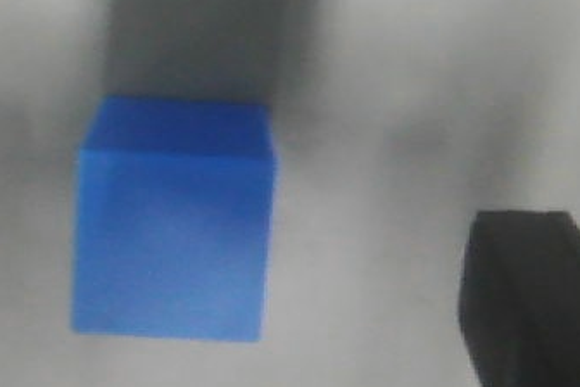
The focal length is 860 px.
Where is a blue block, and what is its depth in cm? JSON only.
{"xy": [176, 173], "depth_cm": 15.3}
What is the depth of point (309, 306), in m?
0.194
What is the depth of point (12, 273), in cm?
19.2
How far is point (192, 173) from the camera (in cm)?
15.3
